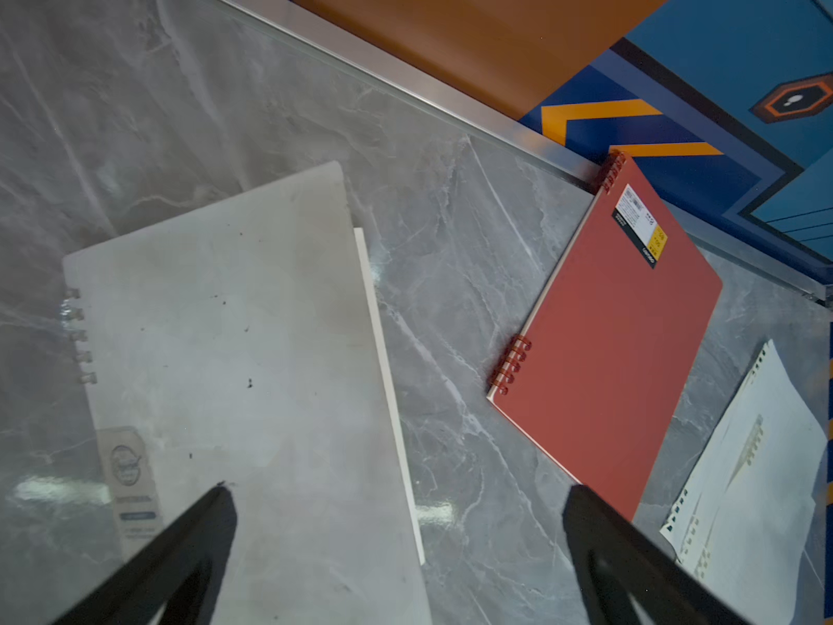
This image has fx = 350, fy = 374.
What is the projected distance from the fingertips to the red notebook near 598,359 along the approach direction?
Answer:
7.5 inches
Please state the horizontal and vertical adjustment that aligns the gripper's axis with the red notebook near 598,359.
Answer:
6.8 inches right / 3.4 inches down
